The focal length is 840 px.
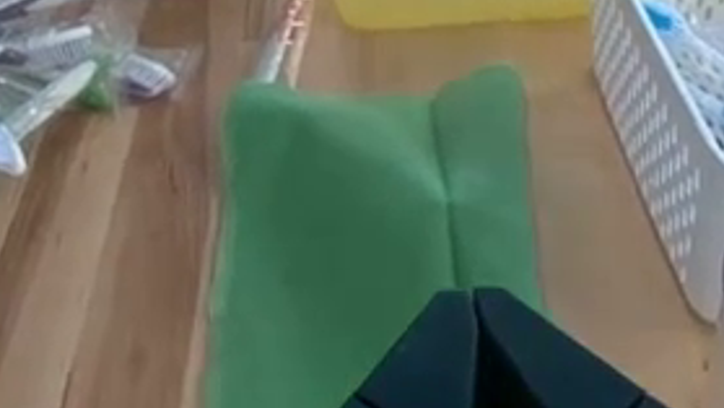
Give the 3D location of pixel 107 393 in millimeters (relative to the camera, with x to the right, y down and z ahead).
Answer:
(-91, 68, 308)

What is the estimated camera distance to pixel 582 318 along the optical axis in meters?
0.310

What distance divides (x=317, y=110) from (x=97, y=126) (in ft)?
0.360

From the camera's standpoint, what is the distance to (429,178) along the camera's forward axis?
1.125 feet

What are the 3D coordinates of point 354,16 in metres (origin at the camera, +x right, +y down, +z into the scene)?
(-0.003, -0.094, 0.421)

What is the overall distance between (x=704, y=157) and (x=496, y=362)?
0.186 m

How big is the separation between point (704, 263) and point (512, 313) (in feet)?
0.634

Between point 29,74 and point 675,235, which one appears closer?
point 675,235

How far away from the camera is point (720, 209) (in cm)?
23.8

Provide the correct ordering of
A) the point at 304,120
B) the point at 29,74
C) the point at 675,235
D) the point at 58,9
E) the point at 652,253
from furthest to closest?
the point at 58,9 > the point at 29,74 > the point at 304,120 > the point at 652,253 > the point at 675,235

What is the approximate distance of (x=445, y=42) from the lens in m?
0.428

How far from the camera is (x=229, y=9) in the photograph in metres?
0.465

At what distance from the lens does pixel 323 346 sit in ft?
1.006

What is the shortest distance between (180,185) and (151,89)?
67 millimetres

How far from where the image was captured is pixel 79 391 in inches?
12.19

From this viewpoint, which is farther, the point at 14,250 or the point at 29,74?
the point at 29,74

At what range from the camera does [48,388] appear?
31.2cm

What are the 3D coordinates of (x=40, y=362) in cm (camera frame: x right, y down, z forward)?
(-11.9, 5.9, 32.0)

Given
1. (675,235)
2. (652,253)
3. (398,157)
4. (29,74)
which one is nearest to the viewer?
(675,235)

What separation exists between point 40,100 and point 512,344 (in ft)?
1.193

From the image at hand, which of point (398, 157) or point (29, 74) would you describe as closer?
point (398, 157)

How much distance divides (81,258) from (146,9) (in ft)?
0.582

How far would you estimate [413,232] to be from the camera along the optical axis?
0.326 metres
